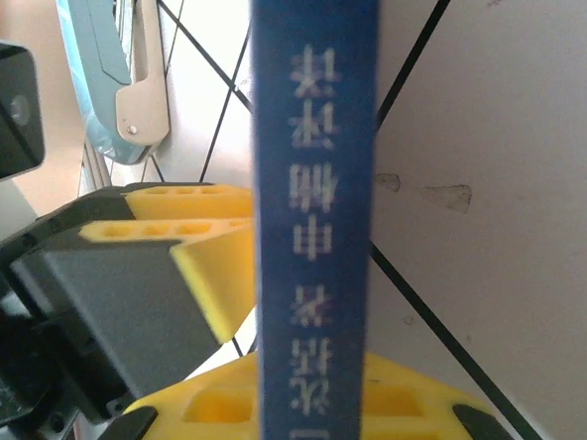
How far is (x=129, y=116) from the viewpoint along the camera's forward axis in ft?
0.846

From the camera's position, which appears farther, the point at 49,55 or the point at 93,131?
the point at 49,55

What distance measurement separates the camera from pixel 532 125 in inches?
3.46

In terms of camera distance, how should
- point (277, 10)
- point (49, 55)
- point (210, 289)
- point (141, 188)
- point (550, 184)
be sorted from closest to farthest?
point (277, 10), point (550, 184), point (210, 289), point (141, 188), point (49, 55)

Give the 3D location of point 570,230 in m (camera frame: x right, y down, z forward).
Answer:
(0.059, 0.002, 0.082)

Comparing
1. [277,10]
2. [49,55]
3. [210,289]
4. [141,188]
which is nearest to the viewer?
[277,10]

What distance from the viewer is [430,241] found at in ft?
0.358

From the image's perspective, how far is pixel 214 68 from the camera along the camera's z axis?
0.218 meters

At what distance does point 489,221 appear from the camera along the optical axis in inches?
3.78

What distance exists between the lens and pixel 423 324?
11.1 cm

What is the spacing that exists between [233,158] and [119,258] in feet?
0.346

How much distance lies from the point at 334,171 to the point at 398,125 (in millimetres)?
85

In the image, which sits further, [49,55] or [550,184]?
[49,55]

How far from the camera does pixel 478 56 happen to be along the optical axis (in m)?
0.098

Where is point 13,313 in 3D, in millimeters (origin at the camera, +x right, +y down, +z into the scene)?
(-84, 28, 116)

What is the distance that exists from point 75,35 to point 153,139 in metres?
0.084

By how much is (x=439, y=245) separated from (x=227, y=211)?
0.276 feet

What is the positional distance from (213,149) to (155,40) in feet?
0.414

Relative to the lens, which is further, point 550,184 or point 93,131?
point 93,131

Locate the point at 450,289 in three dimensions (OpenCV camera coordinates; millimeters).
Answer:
(42, 19, 104)

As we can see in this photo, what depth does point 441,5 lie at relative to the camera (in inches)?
4.17

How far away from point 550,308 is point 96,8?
0.315m

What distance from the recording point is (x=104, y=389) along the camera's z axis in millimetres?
129
